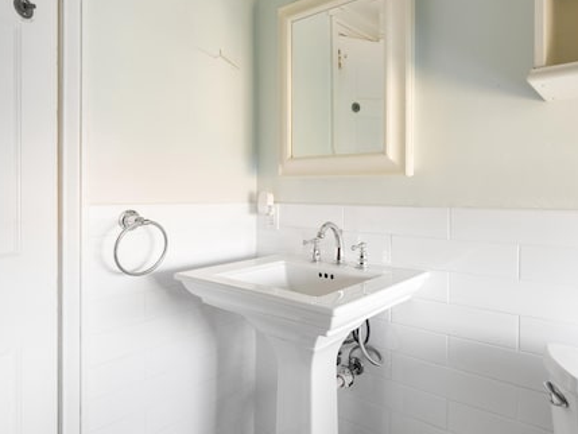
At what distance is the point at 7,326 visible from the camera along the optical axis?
3.58 feet

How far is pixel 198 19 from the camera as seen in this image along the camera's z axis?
1.57 m

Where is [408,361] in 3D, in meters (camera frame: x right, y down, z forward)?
(0.41, 0.50, 1.30)

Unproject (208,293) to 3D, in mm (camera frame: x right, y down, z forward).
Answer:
(-240, 233, 1223)

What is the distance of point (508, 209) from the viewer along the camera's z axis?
109 centimetres

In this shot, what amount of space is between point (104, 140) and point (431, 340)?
1227 mm

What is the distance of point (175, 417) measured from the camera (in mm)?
1508

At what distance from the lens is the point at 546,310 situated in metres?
1.01

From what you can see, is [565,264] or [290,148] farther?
[290,148]

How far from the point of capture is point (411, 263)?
1.30 m

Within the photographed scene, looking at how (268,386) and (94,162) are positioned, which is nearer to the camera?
(94,162)

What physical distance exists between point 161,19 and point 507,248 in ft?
4.55

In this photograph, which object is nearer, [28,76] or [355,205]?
[28,76]

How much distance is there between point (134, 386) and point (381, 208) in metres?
1.05

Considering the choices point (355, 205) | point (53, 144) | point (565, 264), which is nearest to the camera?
point (565, 264)

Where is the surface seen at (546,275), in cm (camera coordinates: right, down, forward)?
(71, 16, 102)

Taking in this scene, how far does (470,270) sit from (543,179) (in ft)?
1.09

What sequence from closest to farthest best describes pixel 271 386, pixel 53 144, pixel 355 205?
pixel 53 144
pixel 355 205
pixel 271 386

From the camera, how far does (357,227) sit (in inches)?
56.6

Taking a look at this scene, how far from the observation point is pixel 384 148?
1314mm

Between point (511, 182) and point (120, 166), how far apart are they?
4.01ft

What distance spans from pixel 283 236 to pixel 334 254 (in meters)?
0.27

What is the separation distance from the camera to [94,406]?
50.8 inches
